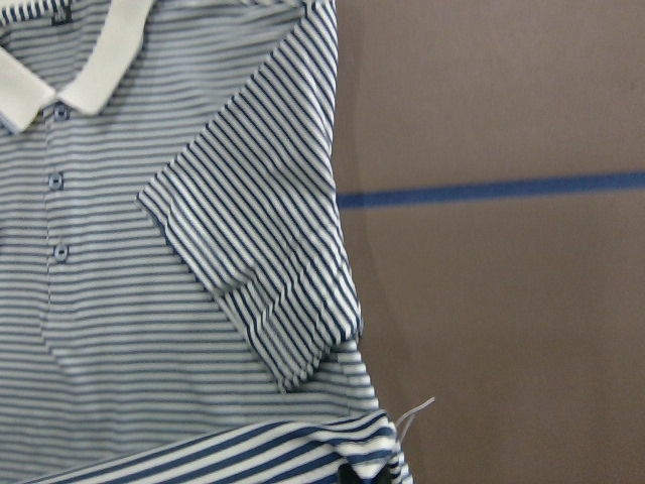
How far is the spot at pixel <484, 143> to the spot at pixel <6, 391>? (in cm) 36.0 cm.
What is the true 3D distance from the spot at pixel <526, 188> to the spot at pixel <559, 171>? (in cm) 2.0 cm.
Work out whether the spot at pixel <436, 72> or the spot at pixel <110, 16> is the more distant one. The spot at pixel <110, 16>.
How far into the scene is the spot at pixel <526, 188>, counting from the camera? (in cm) 26.7 cm.
